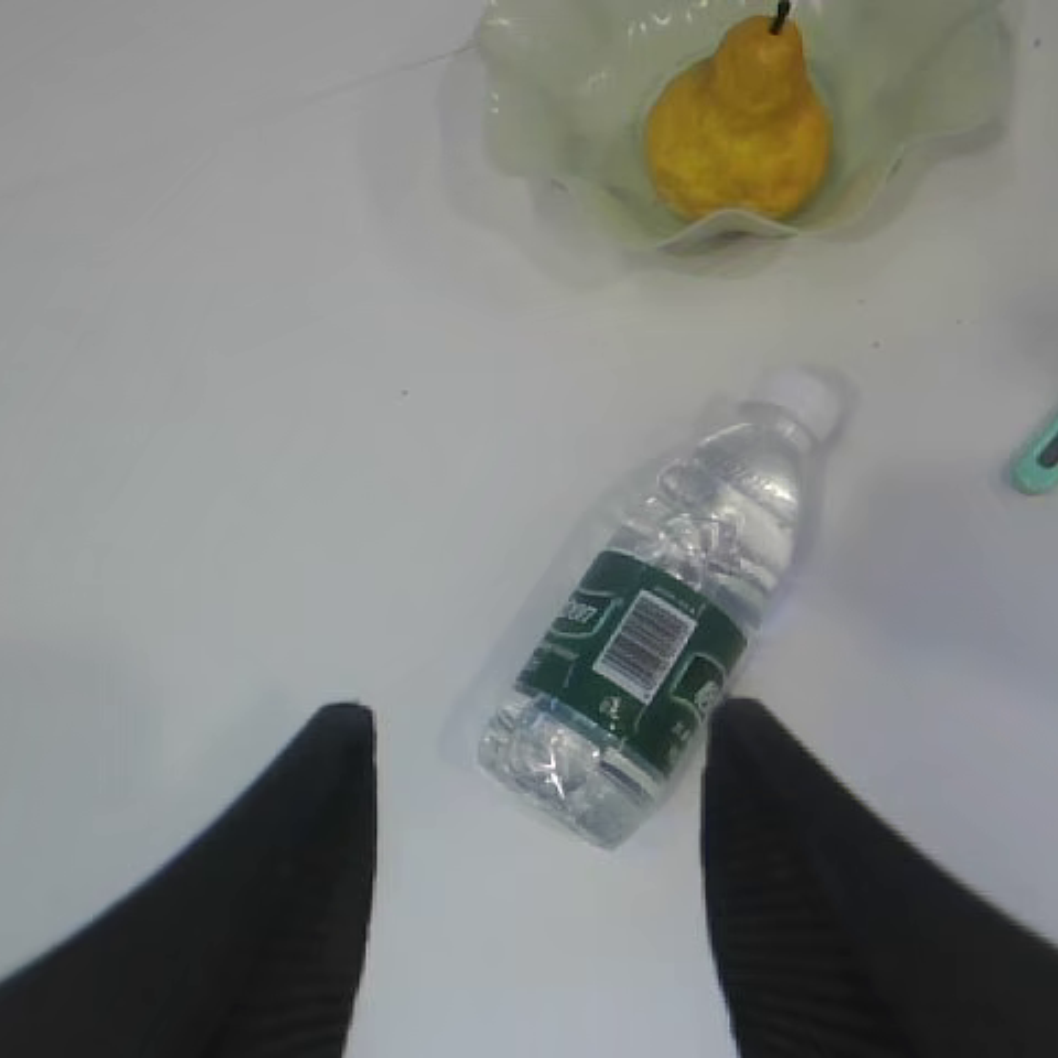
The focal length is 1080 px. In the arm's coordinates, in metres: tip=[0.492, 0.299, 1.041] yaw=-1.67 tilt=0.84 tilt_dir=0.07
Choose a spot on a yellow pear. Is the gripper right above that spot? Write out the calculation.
Yellow pear: pixel (739, 131)
Spot straight below the gripper: (679, 942)
Offset right in the image ≈ 0.043 m
Offset up in the image ≈ 0.286 m
Image right, in the arm's axes = (cos(yaw), sin(yaw)) = (cos(-1.67), sin(-1.67)) = (-0.099, -0.995)
Image up, in the arm's axes = (-sin(yaw), cos(yaw)) = (0.995, -0.099)
Move = offset right · image right + offset up · image up = 0.043 · (-0.099, -0.995) + 0.286 · (0.995, -0.099) = (0.280, -0.071) m
New position = tip + move = (0.492, 0.299) + (0.280, -0.071) = (0.772, 0.228) m
Length of the move = √(0.280² + (-0.071)²) = 0.289 m
Lined up (within 0.02 m)? 0.289 ≥ 0.02, so no
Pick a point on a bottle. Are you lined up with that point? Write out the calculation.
Bottle: pixel (591, 732)
Spot straight below the gripper: (679, 942)
Offset right in the image ≈ -0.021 m
Offset up in the image ≈ 0.056 m
Image right, in the arm's axes = (cos(yaw), sin(yaw)) = (cos(-1.67), sin(-1.67)) = (-0.099, -0.995)
Image up, in the arm's axes = (-sin(yaw), cos(yaw)) = (0.995, -0.099)
Move = offset right · image right + offset up · image up = -0.021 · (-0.099, -0.995) + 0.056 · (0.995, -0.099) = (0.058, 0.015) m
New position = tip + move = (0.492, 0.299) + (0.058, 0.015) = (0.550, 0.314) m
Length of the move = √(0.058² + 0.015²) = 0.060 m
Lined up (within 0.02 m)? 0.060 ≥ 0.02, so no
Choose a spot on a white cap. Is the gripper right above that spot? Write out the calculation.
White cap: pixel (803, 391)
Spot straight below the gripper: (679, 942)
Offset right in the image ≈ 0.057 m
Offset up in the image ≈ 0.177 m
Image right, in the arm's axes = (cos(yaw), sin(yaw)) = (cos(-1.67), sin(-1.67)) = (-0.099, -0.995)
Image up, in the arm's axes = (-sin(yaw), cos(yaw)) = (0.995, -0.099)
Move = offset right · image right + offset up · image up = 0.057 · (-0.099, -0.995) + 0.177 · (0.995, -0.099) = (0.170, -0.074) m
New position = tip + move = (0.492, 0.299) + (0.170, -0.074) = (0.662, 0.225) m
Length of the move = √(0.170² + (-0.074)²) = 0.185 m
Lined up (within 0.02 m)? 0.185 ≥ 0.02, so no
